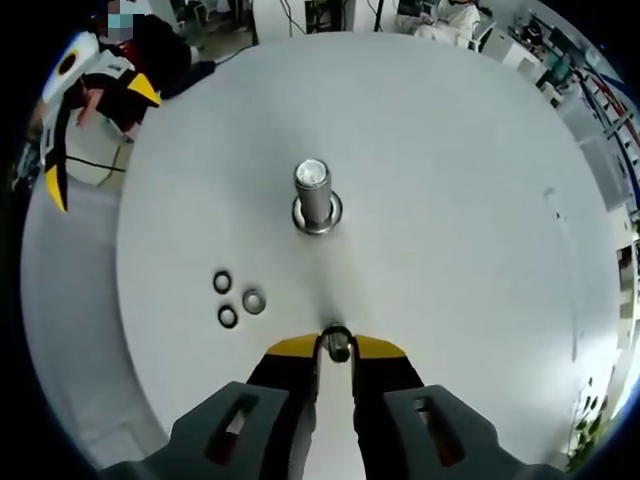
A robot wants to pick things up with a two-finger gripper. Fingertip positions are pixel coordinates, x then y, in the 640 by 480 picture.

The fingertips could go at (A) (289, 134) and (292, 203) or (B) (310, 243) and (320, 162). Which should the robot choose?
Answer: B

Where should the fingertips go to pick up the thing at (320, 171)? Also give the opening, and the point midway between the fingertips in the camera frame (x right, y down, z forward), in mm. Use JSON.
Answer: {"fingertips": [[284, 208], [344, 190]], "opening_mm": 40, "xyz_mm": [-8, -29, 130]}

